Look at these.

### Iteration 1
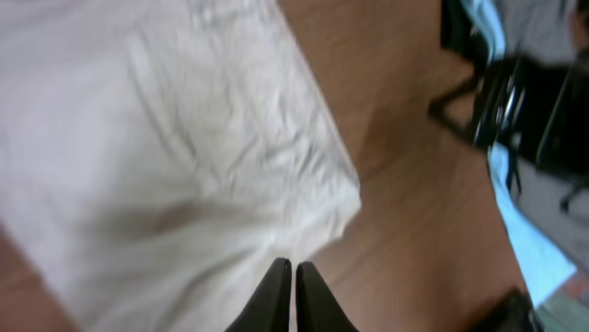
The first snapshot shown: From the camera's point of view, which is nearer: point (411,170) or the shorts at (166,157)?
the shorts at (166,157)

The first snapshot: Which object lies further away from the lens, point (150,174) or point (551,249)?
point (551,249)


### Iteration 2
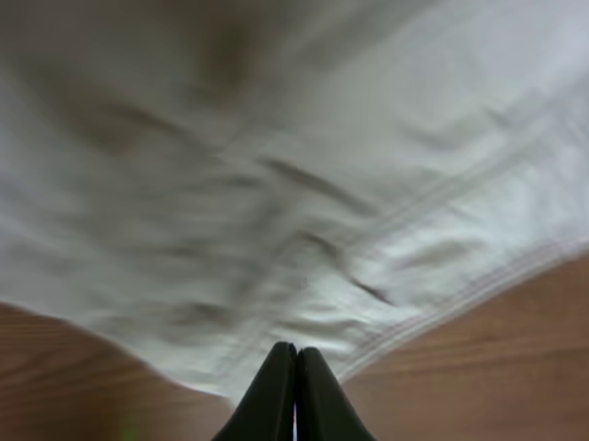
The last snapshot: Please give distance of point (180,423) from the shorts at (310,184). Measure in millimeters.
206 millimeters

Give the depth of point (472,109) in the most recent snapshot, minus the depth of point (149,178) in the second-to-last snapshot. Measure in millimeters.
-124 millimeters

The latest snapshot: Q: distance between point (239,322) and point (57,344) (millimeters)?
100 millimeters

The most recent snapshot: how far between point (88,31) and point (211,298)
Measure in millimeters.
126 millimeters

